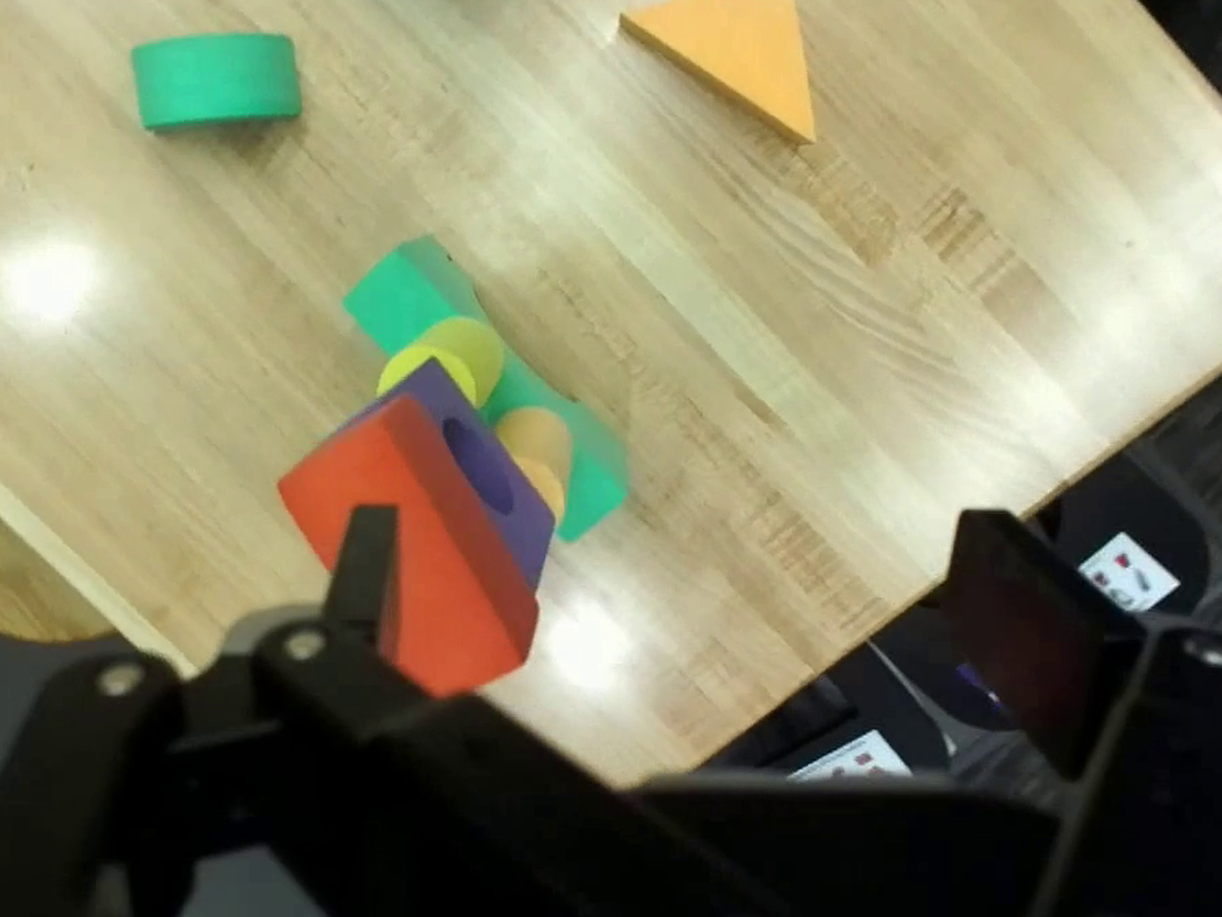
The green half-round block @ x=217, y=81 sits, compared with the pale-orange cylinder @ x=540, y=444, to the left in the photo.
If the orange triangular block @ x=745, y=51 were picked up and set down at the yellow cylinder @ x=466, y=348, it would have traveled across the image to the left.
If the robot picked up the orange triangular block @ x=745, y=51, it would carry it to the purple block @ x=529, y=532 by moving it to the left in the frame.
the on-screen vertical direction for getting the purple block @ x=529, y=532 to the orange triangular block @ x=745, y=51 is up
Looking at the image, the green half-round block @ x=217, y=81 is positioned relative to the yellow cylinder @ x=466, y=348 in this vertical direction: up.
